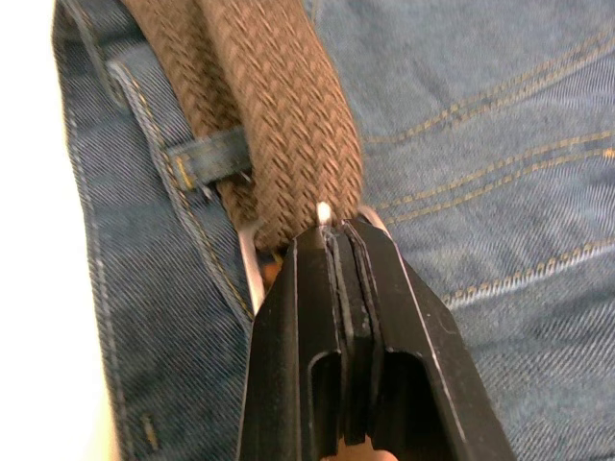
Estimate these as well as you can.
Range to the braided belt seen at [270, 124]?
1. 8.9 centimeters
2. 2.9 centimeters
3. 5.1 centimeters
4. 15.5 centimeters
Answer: 1. 8.9 centimeters
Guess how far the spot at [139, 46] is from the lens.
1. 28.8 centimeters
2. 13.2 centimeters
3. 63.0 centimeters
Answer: 2. 13.2 centimeters
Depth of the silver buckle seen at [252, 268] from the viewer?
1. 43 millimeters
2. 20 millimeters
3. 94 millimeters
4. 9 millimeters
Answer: 3. 94 millimeters
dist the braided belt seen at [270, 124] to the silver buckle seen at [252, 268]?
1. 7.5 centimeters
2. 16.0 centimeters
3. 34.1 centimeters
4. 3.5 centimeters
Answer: 4. 3.5 centimeters
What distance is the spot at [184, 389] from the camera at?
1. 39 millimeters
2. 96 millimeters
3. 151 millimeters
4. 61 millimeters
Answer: 2. 96 millimeters
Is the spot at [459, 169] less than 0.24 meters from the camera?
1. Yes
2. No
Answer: 1. Yes
